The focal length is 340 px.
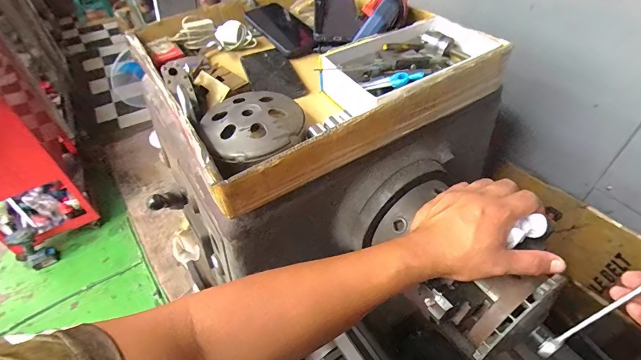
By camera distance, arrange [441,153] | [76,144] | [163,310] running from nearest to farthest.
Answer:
[163,310]
[441,153]
[76,144]

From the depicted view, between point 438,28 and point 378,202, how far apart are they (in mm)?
289

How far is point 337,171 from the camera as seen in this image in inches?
16.16

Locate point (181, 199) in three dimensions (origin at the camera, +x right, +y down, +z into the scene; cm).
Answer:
(-23.0, 3.2, 56.8)

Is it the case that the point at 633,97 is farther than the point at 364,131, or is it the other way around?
the point at 633,97

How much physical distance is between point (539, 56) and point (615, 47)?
0.13 metres

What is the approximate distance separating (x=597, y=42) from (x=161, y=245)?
180.2 cm

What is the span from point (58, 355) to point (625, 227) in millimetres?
933

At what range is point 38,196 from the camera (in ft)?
6.09

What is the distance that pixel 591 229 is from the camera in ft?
2.38

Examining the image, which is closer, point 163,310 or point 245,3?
point 163,310

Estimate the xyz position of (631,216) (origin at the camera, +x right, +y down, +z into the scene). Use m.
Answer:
(0.624, 0.073, 0.686)

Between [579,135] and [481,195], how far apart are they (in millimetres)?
502

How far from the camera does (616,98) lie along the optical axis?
61.7cm

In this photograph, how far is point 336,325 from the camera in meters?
0.32

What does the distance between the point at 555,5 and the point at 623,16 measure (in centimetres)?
11.3

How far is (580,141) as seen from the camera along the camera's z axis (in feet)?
2.32

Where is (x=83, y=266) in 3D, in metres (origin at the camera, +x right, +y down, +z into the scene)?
(-1.223, 0.445, 1.758)

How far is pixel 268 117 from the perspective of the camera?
0.41 m

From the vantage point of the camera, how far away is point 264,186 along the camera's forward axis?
1.161 ft

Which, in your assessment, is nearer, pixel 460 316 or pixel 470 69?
pixel 460 316

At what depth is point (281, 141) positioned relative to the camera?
15.43 inches

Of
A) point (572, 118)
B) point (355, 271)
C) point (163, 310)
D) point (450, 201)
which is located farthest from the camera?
point (572, 118)
